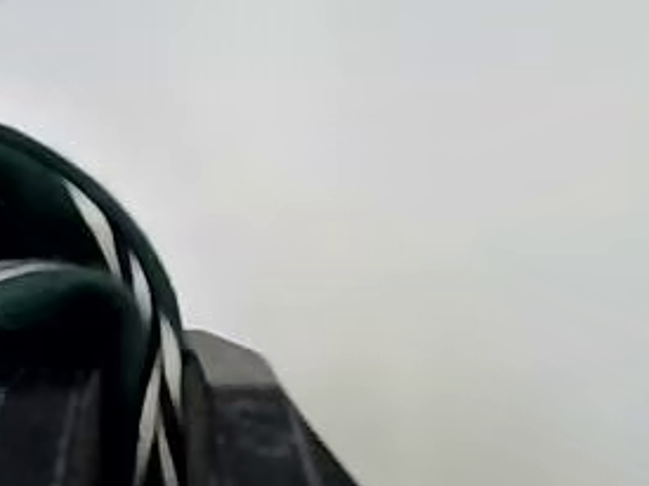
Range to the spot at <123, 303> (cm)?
roughly 7.6 centimeters
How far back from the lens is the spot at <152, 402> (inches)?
roughly 3.0 inches
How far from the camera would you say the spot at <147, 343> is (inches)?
roughly 3.1 inches
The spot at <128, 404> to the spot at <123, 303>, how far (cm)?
roughly 1.1 centimeters
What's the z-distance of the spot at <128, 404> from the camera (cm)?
roughly 7.4 centimeters
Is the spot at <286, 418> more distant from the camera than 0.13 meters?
no
